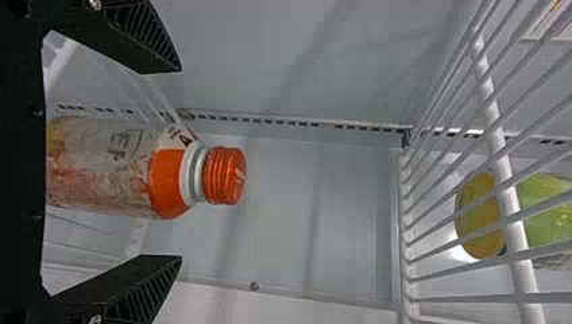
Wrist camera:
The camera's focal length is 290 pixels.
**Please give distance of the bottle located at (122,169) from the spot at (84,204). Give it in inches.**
about 1.7 in

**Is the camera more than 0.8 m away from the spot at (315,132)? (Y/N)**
N

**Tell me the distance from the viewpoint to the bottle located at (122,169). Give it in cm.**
about 16.8 cm

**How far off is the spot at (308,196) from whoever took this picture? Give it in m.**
about 0.353 m

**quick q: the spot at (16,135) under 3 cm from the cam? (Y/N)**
N

